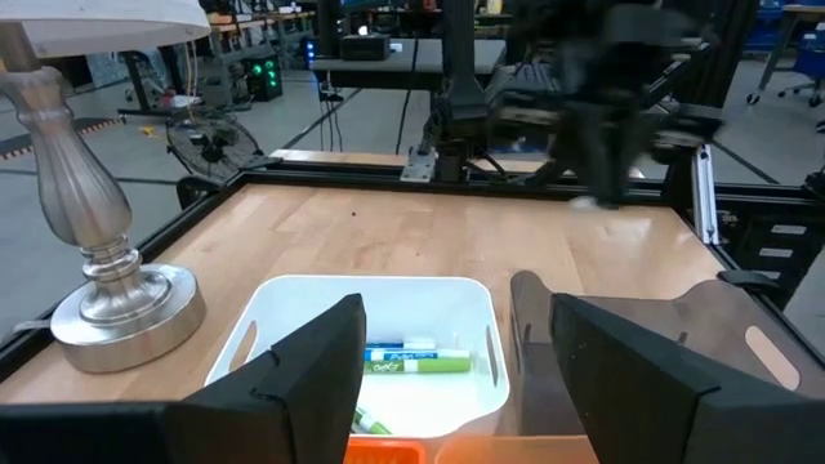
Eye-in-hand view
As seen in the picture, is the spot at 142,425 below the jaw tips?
Yes.
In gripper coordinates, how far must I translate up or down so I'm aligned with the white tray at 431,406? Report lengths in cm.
It's 19 centimetres down.
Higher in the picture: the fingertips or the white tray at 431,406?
In the picture, the fingertips appear higher than the white tray at 431,406.
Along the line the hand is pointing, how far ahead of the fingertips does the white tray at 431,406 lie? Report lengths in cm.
18 centimetres in the pointing direction.
